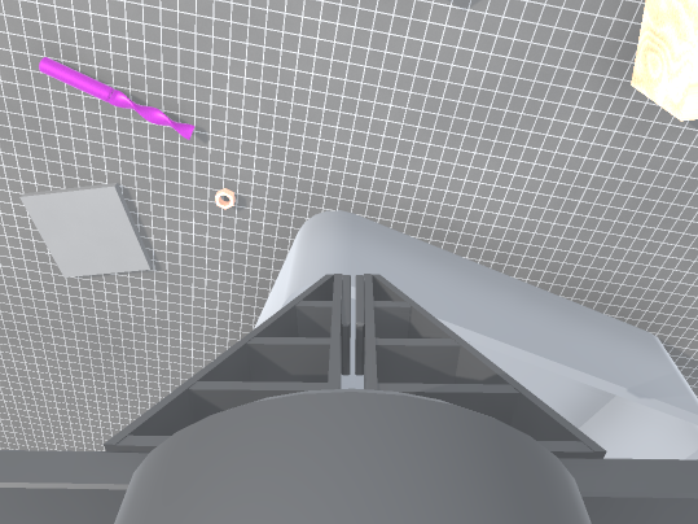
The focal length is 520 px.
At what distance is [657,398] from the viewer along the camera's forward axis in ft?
0.907

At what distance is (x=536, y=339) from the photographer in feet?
0.891

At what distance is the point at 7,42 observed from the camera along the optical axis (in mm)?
244

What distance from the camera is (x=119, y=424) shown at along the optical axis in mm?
412

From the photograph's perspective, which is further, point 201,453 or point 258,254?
point 258,254

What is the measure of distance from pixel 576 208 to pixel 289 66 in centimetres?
17.2

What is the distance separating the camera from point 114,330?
352mm

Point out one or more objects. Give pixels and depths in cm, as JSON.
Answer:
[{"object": "tile", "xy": [88, 230], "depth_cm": 30.0}, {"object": "nut", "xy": [223, 202], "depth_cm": 28.8}]

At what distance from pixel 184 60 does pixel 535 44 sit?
165 millimetres

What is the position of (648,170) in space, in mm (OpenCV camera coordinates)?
(157, -48, 272)

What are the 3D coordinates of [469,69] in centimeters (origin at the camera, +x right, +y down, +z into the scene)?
(5.7, -9.1, 24.5)

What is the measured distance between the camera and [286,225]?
298 mm

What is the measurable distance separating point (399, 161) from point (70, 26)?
0.561ft

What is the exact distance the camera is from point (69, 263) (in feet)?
1.032

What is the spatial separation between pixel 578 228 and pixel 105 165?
26.6cm

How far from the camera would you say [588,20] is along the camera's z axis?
23.1 centimetres
